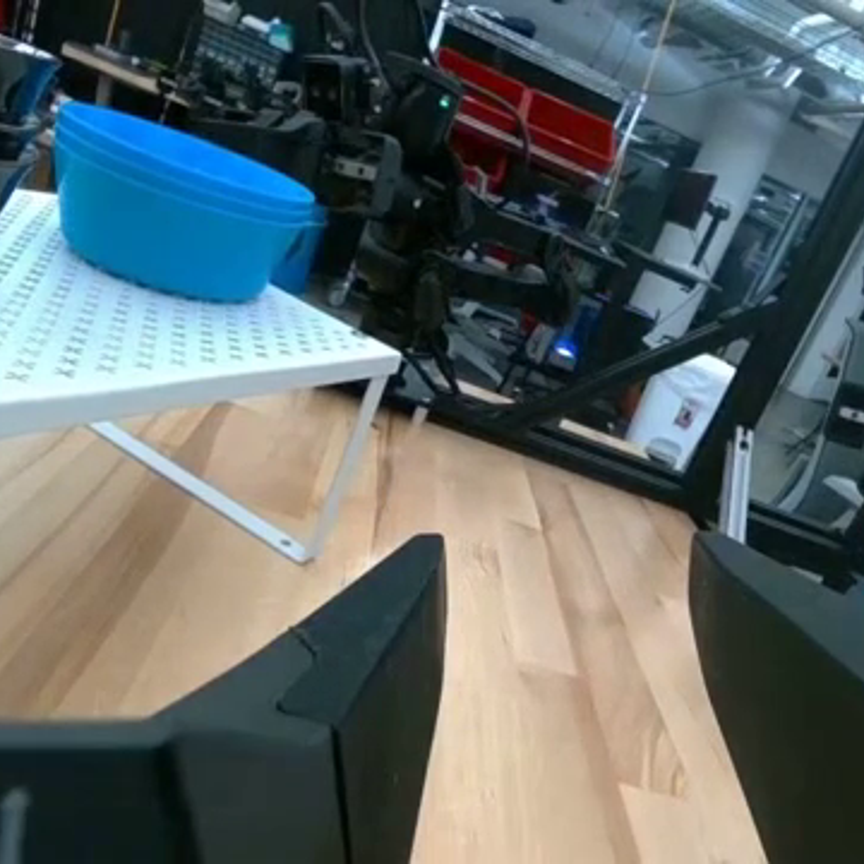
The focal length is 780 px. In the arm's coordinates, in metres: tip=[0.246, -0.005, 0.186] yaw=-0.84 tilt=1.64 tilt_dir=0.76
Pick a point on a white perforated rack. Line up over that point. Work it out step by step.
White perforated rack: pixel (3, 344)
Spot straight below the gripper: below the image
Error right in the image ≈ -0.162 m
Error up in the image ≈ 0.143 m
Image right, in the arm's axes = (cos(yaw), sin(yaw)) = (cos(-0.84), sin(-0.84)) = (0.667, -0.745)
Image up, in the arm's axes = (-sin(yaw), cos(yaw)) = (0.745, 0.667)
Move = error right × image right + error up × image up = -0.162 × (0.667, -0.745) + 0.143 × (0.745, 0.667) = (-0.002, 0.216) m
Target = tip + move = (0.246, -0.005) + (-0.002, 0.216) = (0.244, 0.211) m
Length of the move = √((-0.002)² + 0.216²) = 0.216 m
Already lined up (within 0.02 m)? 0.216 ≥ 0.02, so no
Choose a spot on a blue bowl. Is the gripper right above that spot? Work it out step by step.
Blue bowl: pixel (200, 253)
Spot straight below the gripper: below the image
Error right in the image ≈ -0.146 m
Error up in the image ≈ 0.245 m
Image right, in the arm's axes = (cos(yaw), sin(yaw)) = (cos(-0.84), sin(-0.84)) = (0.667, -0.745)
Image up, in the arm's axes = (-sin(yaw), cos(yaw)) = (0.745, 0.667)
Move = error right × image right + error up × image up = -0.146 × (0.667, -0.745) + 0.245 × (0.745, 0.667) = (0.085, 0.272) m
Target = tip + move = (0.246, -0.005) + (0.085, 0.272) = (0.331, 0.267) m
Length of the move = √(0.085² + 0.272²) = 0.285 m
Lined up (within 0.02 m)? 0.285 ≥ 0.02, so no
